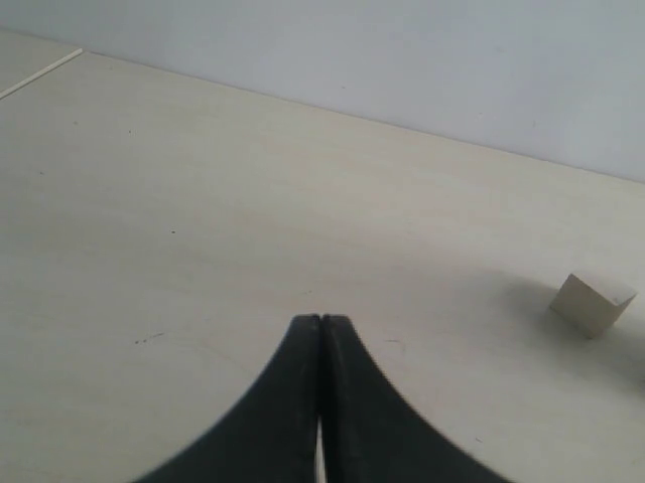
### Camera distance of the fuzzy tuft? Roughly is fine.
not in view

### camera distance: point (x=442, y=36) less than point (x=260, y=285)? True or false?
false

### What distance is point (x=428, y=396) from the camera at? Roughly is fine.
roughly 33 centimetres

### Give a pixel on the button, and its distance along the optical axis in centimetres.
not found

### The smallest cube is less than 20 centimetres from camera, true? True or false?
false

